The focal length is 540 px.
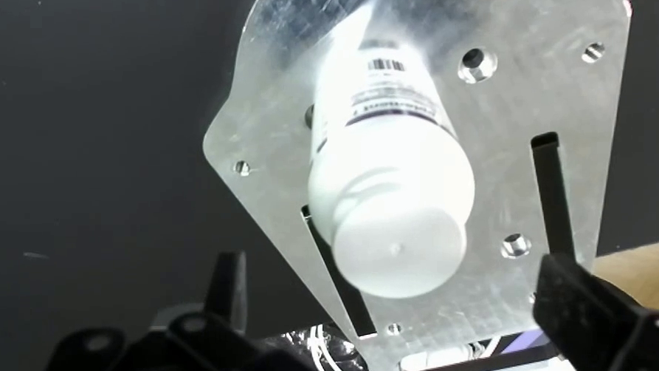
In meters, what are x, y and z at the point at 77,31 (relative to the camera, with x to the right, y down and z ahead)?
(-0.117, -0.071, 0.247)

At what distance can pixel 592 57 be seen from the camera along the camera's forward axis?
9.32 inches

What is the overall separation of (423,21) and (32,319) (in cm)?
30.4

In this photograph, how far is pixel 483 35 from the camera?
0.760 ft

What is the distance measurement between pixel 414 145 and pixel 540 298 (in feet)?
0.191

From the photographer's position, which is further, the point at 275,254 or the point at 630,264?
the point at 630,264

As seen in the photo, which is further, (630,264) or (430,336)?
(630,264)

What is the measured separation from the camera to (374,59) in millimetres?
221

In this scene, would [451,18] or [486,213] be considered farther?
[486,213]

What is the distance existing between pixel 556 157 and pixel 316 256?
13.0 centimetres

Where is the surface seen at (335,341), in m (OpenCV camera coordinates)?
(0.003, 0.100, 0.342)

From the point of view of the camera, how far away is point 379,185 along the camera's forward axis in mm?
154

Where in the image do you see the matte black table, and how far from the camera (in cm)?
(38, 126), 27.1 cm

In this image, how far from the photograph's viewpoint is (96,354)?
0.324ft

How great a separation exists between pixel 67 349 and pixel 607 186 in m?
0.268

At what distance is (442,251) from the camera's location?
15.8cm

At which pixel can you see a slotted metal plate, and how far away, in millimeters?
(578, 89), 242 millimeters

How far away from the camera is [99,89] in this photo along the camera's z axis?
0.856 ft

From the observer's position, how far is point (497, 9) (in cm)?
22.6
